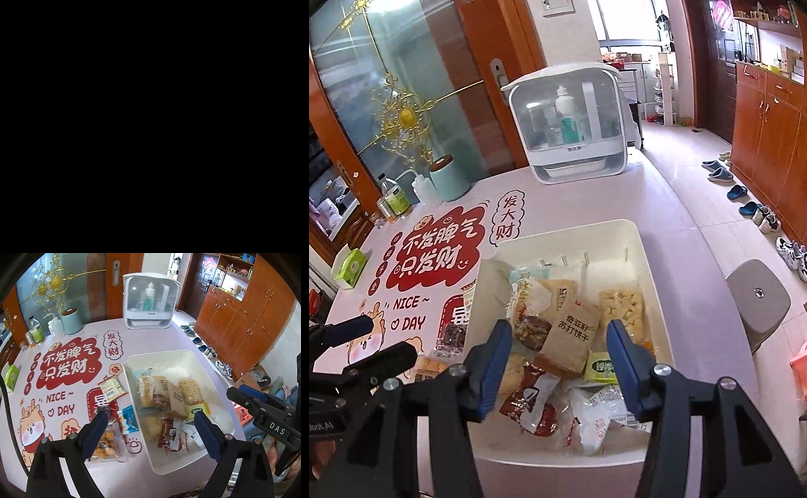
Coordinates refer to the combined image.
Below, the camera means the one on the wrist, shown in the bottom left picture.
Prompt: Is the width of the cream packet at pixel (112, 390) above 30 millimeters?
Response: Yes.

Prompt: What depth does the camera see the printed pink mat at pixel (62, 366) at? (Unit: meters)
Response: 0.375 meters.

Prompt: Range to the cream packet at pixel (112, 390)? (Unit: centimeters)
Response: 33.6 centimeters.

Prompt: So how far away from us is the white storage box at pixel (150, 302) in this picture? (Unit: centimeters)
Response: 46.6 centimeters.

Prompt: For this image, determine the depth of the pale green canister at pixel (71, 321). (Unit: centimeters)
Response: 43.6 centimeters.

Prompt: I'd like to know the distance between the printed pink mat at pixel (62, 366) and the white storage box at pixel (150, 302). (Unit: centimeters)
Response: 49.2 centimeters.

